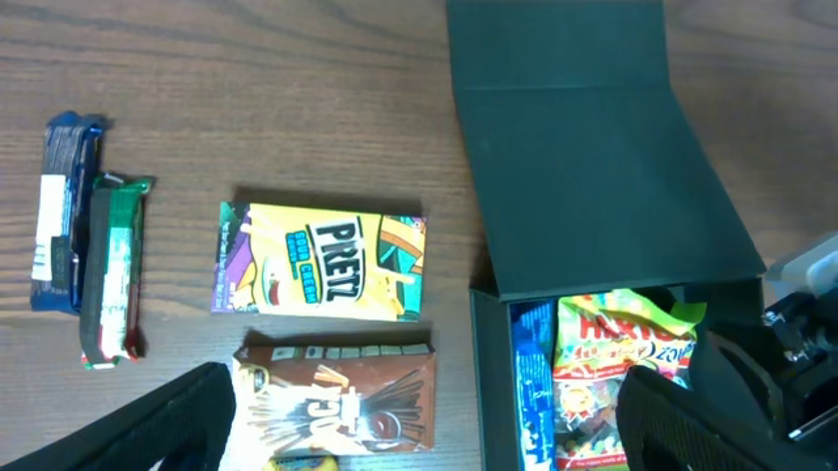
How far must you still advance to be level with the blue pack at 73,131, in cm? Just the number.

22.7

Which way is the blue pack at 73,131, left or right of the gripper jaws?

left

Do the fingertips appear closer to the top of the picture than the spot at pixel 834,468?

yes

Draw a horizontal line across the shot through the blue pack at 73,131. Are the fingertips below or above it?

below

